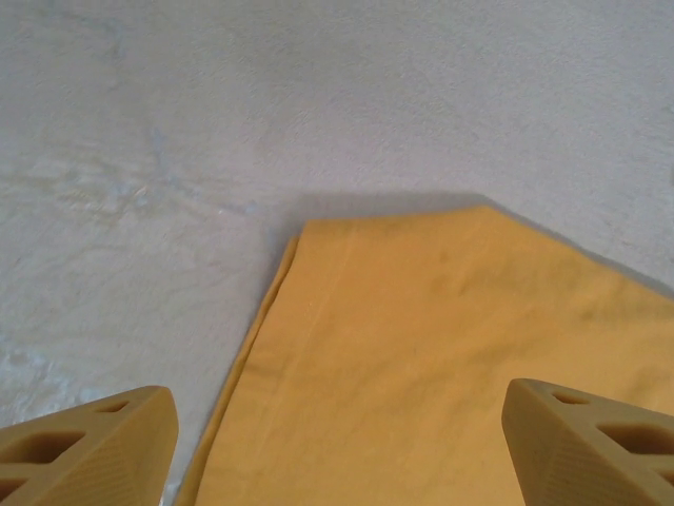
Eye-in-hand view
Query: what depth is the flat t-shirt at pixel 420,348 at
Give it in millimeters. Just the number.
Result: 197
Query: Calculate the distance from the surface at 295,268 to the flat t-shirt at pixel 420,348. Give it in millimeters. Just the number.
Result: 74
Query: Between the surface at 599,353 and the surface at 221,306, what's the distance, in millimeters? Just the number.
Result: 194
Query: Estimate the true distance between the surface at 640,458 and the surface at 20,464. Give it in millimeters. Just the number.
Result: 93
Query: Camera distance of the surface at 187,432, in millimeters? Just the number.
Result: 183
